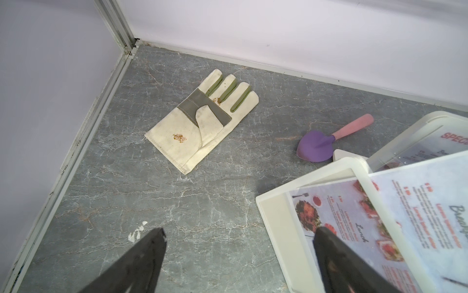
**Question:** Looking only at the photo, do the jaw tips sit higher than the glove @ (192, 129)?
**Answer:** no

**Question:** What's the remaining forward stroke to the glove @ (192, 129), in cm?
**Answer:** about 28.9 cm

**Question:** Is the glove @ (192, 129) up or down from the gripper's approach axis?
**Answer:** down

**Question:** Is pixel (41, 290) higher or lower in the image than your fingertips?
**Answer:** lower

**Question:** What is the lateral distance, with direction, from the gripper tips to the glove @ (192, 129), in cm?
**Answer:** 9.9 cm left

